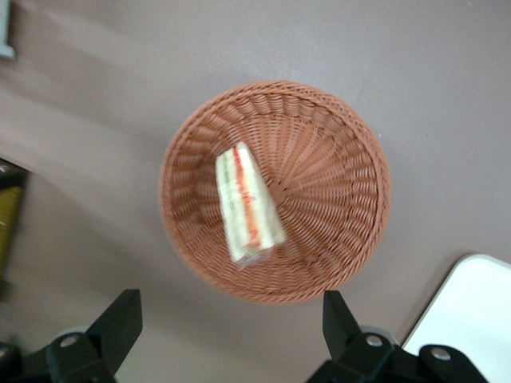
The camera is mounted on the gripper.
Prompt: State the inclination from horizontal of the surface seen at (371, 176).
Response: 65°

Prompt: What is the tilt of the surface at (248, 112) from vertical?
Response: 29°

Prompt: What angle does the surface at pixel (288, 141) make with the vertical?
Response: 85°

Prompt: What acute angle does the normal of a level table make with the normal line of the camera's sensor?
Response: 14°

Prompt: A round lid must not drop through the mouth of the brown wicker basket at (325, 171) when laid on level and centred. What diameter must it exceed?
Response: 27.3 cm

